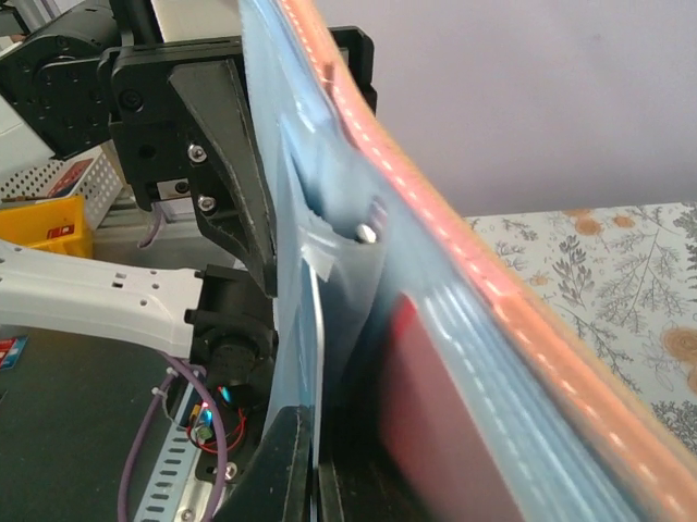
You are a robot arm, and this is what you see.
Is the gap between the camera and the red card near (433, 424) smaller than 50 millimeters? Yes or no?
No
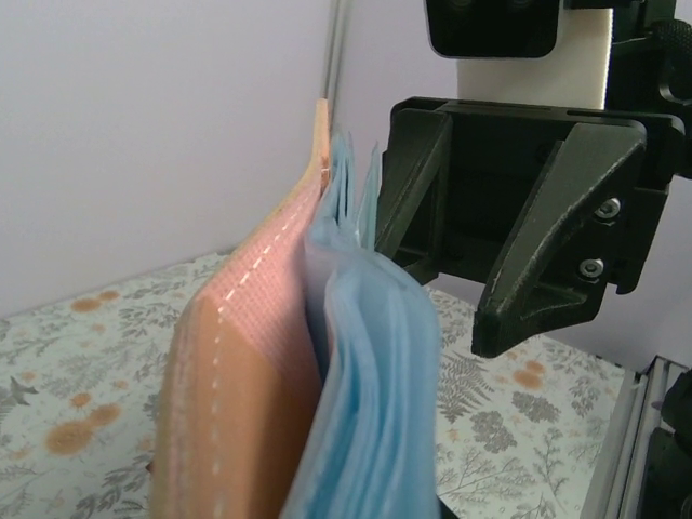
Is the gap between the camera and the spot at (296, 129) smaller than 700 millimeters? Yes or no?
No
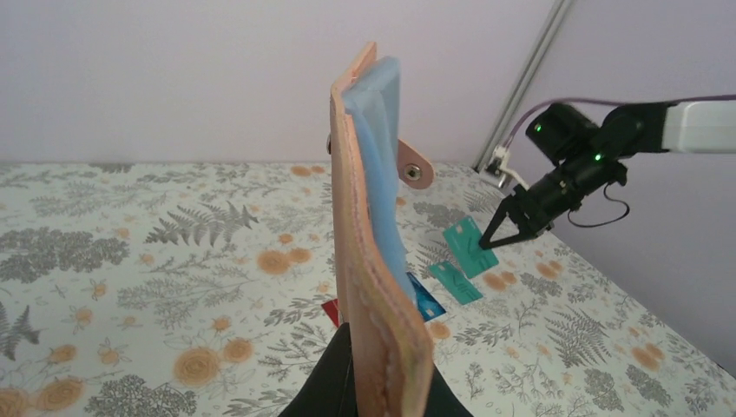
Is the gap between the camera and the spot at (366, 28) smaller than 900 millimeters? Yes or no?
Yes
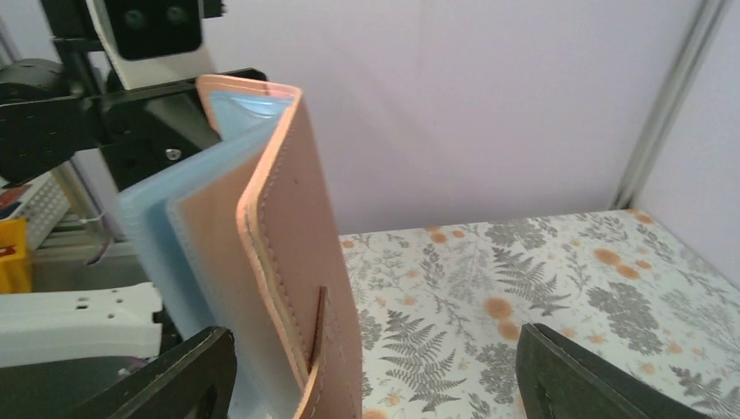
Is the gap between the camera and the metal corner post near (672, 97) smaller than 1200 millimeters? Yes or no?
Yes
